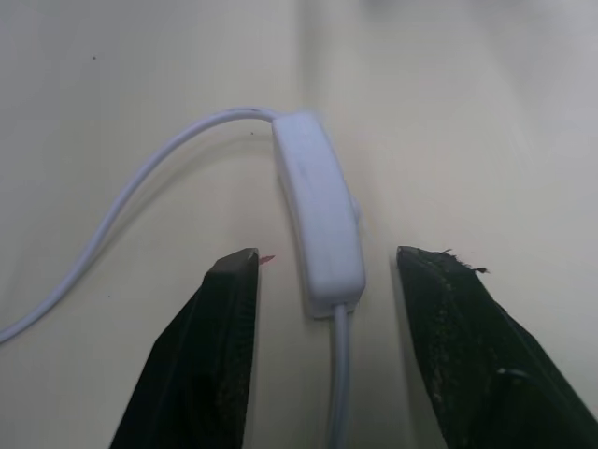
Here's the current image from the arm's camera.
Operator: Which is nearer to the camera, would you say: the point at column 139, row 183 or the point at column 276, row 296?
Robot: the point at column 276, row 296
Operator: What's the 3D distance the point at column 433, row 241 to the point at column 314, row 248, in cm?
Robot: approximately 4.0 cm
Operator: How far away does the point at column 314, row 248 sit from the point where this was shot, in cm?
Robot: approximately 9.0 cm
